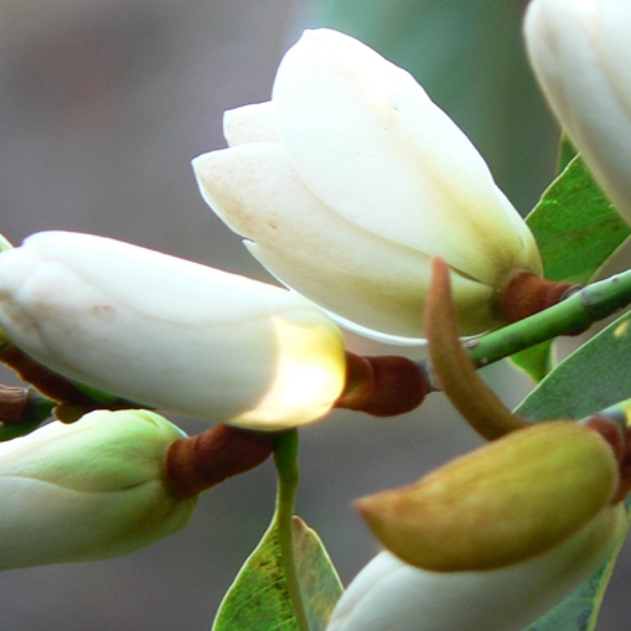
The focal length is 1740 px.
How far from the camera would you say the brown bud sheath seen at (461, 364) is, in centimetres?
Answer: Estimated at 12.6 cm.
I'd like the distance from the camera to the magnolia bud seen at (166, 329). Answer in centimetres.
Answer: Approximately 13.9 cm.
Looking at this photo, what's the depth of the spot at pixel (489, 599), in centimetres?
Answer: That's 13.5 cm.
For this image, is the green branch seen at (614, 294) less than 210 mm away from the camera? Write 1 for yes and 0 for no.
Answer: 1
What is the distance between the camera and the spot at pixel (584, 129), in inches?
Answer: 5.3 in, roughly.
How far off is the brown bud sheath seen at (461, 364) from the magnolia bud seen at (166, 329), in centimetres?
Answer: Roughly 2.6 cm in a straight line.
